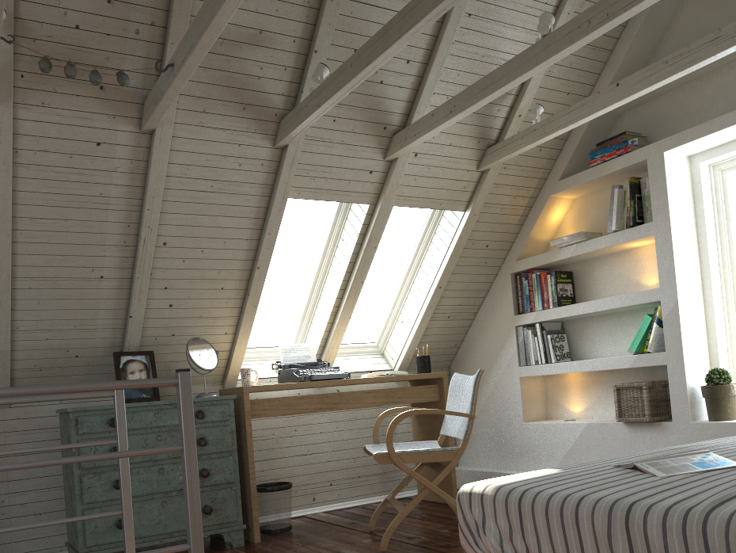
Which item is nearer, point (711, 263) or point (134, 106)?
point (134, 106)

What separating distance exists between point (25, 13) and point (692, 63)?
8.10 feet

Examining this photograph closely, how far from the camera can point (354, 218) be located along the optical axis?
3864mm

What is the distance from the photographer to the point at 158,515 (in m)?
3.16

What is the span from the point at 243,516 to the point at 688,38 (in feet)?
10.9

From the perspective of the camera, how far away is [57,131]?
282cm

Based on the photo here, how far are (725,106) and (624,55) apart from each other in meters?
0.57

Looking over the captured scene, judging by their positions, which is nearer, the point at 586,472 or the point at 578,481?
the point at 578,481

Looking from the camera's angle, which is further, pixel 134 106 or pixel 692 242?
pixel 692 242

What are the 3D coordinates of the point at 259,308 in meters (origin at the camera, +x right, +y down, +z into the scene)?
(-0.65, 0.19, 4.17)

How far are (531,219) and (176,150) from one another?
219 cm

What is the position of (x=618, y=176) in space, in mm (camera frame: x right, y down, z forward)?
(1351, -531, 3890)

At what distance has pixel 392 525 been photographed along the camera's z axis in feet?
9.90

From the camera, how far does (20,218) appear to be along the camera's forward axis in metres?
2.95

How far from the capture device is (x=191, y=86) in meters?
2.96

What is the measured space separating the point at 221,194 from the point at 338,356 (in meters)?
1.64

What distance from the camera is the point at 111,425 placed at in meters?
3.11

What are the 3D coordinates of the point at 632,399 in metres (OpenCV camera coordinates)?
(1.37, 0.64, 3.58)

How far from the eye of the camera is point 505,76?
2862 millimetres

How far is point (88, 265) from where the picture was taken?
3.22m

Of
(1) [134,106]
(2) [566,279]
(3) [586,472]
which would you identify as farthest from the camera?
(2) [566,279]

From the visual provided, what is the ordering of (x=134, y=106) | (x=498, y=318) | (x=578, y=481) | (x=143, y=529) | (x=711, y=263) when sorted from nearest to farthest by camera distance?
(x=578, y=481) → (x=134, y=106) → (x=143, y=529) → (x=711, y=263) → (x=498, y=318)

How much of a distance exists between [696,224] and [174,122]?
8.39ft
